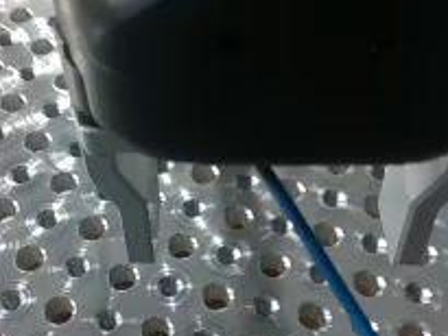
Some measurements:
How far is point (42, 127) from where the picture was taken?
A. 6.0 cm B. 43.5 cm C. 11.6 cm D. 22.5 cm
D. 22.5 cm
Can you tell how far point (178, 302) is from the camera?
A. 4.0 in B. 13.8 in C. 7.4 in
C. 7.4 in
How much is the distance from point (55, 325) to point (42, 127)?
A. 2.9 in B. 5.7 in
A. 2.9 in
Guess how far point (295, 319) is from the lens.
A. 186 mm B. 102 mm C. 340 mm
A. 186 mm
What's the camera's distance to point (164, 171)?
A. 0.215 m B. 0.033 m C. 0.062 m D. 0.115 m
A. 0.215 m
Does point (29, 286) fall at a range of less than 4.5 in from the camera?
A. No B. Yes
A. No
